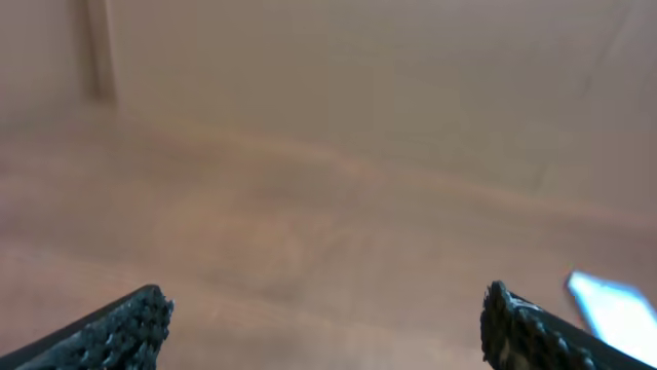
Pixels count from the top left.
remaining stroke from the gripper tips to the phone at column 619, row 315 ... 18.4 cm
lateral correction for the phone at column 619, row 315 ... right
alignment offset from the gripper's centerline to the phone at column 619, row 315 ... 30.7 cm right; 20.5 cm down
